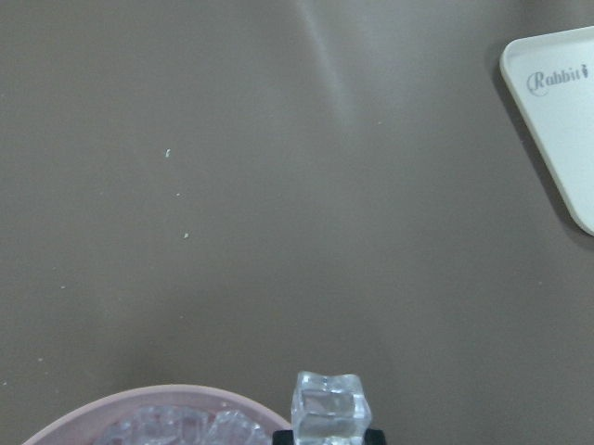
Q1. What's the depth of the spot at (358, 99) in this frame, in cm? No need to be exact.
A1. 41 cm.

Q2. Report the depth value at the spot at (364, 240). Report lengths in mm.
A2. 365 mm.

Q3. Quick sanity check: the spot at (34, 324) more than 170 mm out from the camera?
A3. Yes.

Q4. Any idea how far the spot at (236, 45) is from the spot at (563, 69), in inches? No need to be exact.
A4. 14 in.

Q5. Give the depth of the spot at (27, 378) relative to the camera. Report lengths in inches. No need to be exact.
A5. 11 in.

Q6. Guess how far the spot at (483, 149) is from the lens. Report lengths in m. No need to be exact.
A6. 0.42 m.

